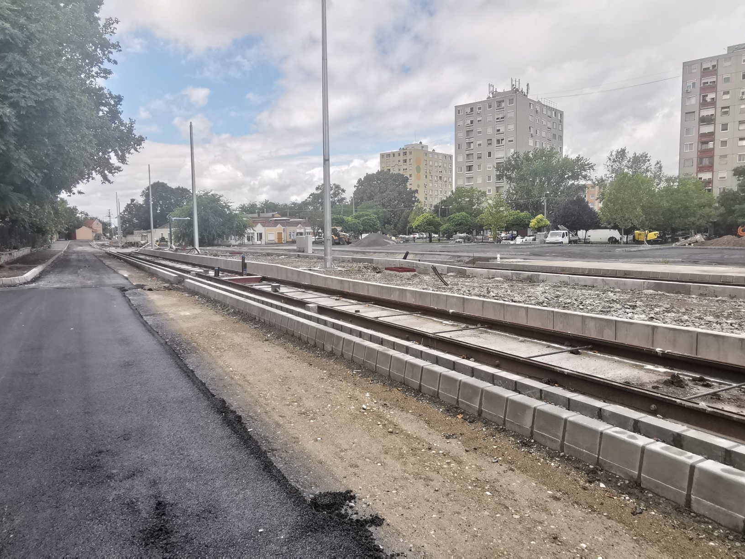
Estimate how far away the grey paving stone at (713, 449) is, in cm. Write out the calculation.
Opposite edges: (680, 437), (729, 453)
Actual span ~ 33.9 cm
Span in pixels = sqrt((729 - 680)**2 + (453 - 437)**2) = 52 px
Focal length ~ 500 px
Distance from the camera = focal length * actual span / span in pixels = 500 * 33.9 / 52 = 326.0 cm
